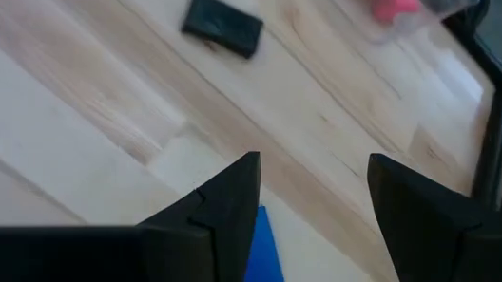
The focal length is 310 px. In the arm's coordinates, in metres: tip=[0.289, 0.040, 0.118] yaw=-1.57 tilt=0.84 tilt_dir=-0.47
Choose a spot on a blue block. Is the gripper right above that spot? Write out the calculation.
Blue block: at (264, 249)
Where the gripper would land: (217, 197)
Offset right in the image ≈ 0.031 m
Offset up in the image ≈ -0.034 m
Image right, in the arm's axes = (cos(yaw), sin(yaw)) = (cos(-1.57), sin(-1.57)) = (0.001, -1.000)
Image up, in the arm's axes = (-sin(yaw), cos(yaw)) = (1.000, 0.001)
Move = offset right × image right + offset up × image up = 0.031 × (0.001, -1.000) + (-0.034) × (1.000, 0.001) = (-0.034, -0.031) m
Target = tip + move = (0.289, 0.040) + (-0.034, -0.031) = (0.255, 0.009) m
Length of the move = √((-0.034)² + (-0.031)²) = 0.046 m
Lined up (within 0.02 m)? 0.046 ≥ 0.02, so no
